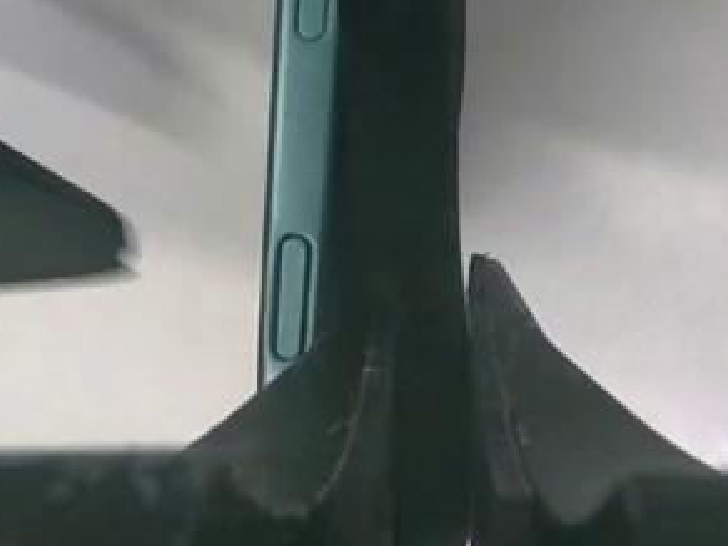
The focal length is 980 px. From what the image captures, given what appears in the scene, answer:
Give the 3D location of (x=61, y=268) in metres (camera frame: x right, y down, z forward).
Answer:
(-0.054, -0.001, 0.180)

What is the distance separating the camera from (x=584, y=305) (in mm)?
186

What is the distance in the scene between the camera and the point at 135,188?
209mm

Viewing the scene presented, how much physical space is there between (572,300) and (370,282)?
79mm

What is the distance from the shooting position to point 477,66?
0.551 ft

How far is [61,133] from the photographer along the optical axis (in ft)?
0.685

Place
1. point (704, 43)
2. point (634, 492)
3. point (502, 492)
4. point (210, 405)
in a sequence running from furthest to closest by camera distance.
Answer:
point (210, 405) > point (704, 43) > point (502, 492) > point (634, 492)

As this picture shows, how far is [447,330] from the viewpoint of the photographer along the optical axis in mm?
113

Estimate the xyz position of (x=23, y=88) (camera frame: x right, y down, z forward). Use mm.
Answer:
(-71, -39, 206)

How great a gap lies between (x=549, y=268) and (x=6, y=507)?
0.157 m

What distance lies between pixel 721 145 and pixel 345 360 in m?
0.089

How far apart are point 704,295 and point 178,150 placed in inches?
4.22

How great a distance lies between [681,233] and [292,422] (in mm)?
106

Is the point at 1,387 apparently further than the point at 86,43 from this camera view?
Yes

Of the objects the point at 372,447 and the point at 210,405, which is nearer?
the point at 372,447

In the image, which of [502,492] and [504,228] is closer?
[502,492]

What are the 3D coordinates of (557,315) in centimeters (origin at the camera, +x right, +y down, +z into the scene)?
(3.8, 0.8, 18.9)

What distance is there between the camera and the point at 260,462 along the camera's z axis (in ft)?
0.257

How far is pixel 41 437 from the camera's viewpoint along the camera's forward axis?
0.868ft

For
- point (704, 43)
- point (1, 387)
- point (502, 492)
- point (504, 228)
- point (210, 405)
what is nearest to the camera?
point (502, 492)

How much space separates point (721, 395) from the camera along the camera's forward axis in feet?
0.610

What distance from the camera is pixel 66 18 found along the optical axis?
0.633 ft

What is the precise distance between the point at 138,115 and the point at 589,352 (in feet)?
0.335
